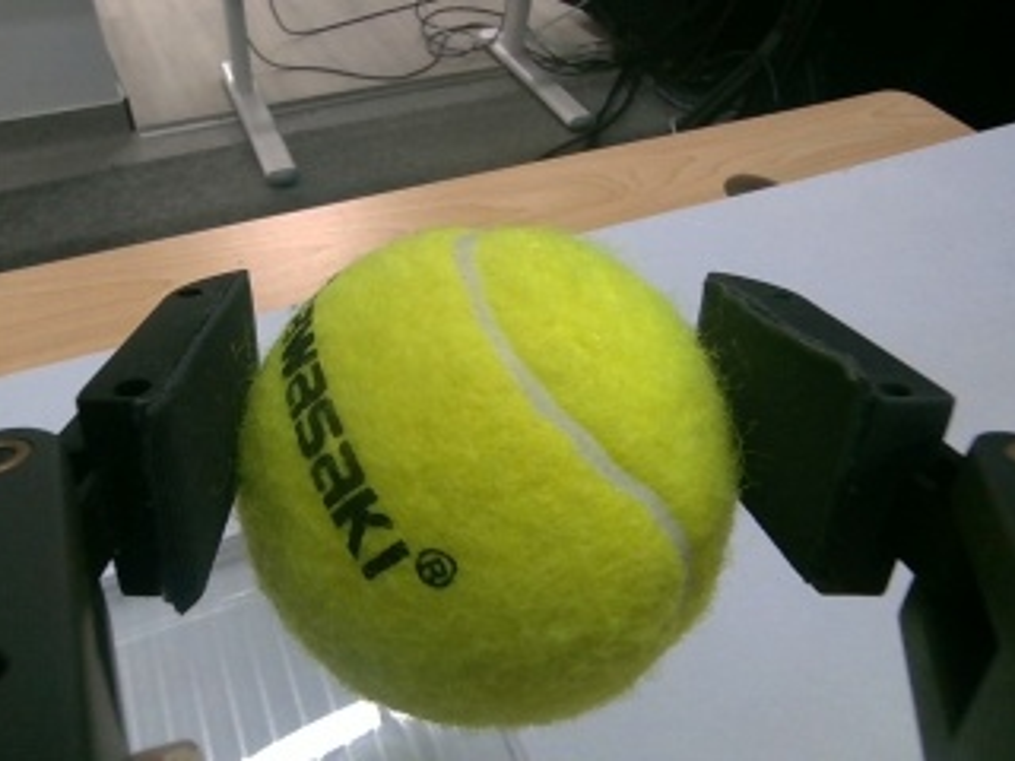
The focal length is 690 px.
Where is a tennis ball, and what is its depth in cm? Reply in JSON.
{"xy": [490, 477], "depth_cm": 7.8}
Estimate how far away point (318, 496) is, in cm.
8.5
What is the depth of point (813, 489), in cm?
8.4
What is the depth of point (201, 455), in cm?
8.6
